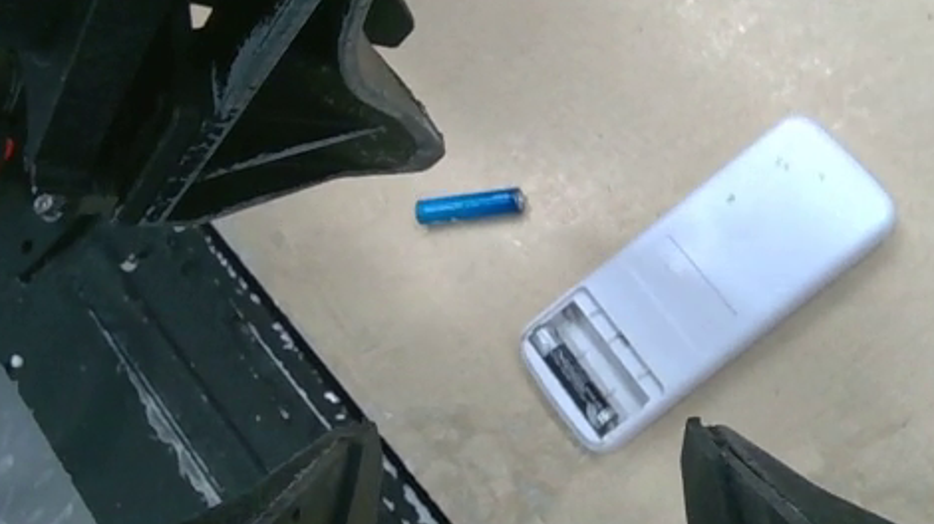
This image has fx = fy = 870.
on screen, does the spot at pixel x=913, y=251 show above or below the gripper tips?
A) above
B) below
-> A) above
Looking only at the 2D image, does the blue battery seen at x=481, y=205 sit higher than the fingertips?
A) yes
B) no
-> A) yes
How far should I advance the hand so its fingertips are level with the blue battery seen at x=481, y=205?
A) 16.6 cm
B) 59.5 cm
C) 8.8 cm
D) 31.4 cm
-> A) 16.6 cm
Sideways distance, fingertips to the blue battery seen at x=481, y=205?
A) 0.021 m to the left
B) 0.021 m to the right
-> A) 0.021 m to the left
